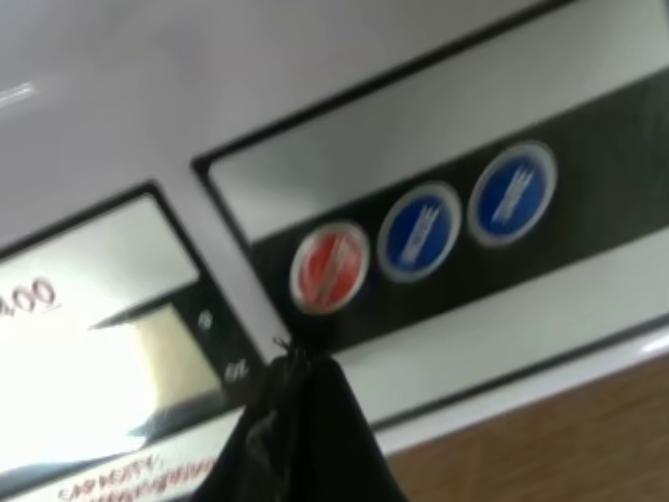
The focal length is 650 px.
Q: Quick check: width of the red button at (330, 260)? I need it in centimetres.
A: 1.1 centimetres
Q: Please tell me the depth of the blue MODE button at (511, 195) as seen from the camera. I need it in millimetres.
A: 92 millimetres
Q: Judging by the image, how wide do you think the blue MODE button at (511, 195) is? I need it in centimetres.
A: 1.1 centimetres
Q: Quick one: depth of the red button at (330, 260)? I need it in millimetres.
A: 96 millimetres
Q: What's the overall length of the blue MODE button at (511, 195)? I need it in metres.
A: 0.017 metres
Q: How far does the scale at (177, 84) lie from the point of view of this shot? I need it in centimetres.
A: 8.7 centimetres
